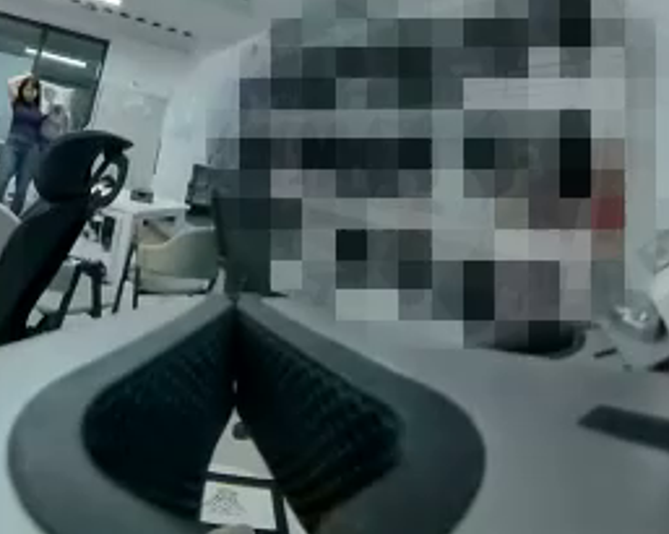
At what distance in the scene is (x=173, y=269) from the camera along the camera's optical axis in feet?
6.036

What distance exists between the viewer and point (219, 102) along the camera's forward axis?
170.98 inches

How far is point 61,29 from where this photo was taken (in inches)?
128.81

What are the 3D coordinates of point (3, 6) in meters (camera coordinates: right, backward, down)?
(-3.752, -2.735, -2.718)

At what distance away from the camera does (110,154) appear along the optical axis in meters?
0.700

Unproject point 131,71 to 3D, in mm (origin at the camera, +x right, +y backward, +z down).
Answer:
(-2441, -3917, -2268)

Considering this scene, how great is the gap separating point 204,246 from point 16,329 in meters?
1.156

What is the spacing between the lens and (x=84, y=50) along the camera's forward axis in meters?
3.505

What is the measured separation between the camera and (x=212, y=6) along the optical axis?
3.222 metres

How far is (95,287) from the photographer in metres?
1.406

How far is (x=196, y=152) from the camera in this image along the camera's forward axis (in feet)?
15.263

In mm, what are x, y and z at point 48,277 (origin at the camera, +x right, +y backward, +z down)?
(-722, -887, 81)

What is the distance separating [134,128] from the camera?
415.8cm
